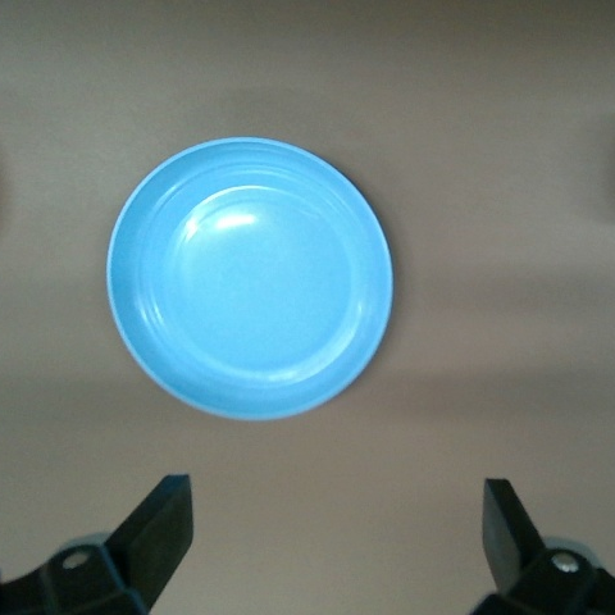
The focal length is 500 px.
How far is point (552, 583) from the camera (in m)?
0.098
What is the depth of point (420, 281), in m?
0.373
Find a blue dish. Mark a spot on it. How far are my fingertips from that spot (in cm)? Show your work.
Where the fingertips would meet: at (342, 490), depth ≈ 16.4 cm
Blue dish: at (250, 262), depth ≈ 36.3 cm
Ahead = object depth − fingertip depth = 36.3 − 16.4 = 19.9 cm
Right of the fingertips ≈ -8.0 cm
Down from the fingertips ≈ -9.5 cm
Total distance = √(ahead² + right² + down²) = √(19.9² + (-8.0)² + (-9.5)²) = 23.5 cm
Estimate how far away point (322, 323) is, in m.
0.371
